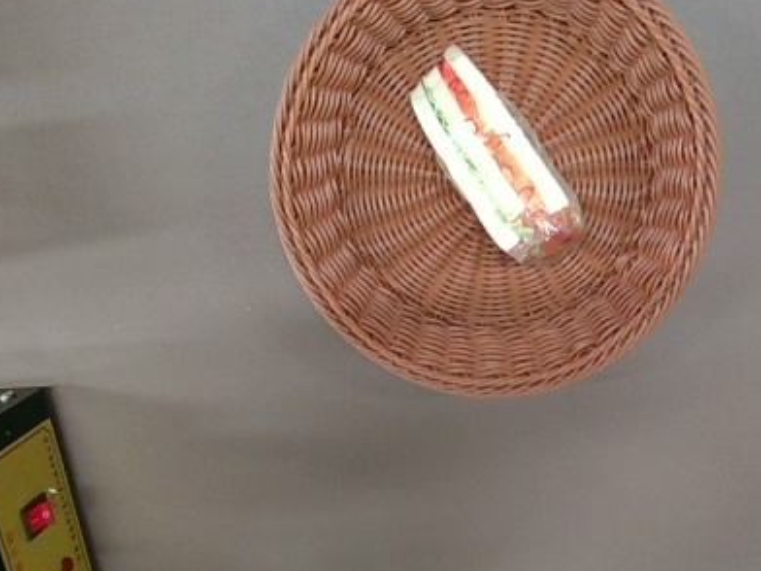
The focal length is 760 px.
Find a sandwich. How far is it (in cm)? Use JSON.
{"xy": [494, 154], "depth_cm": 44.5}
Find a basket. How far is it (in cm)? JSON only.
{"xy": [332, 206], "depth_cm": 53.4}
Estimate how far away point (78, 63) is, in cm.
52.2
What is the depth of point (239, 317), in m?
0.582
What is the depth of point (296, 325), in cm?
58.3
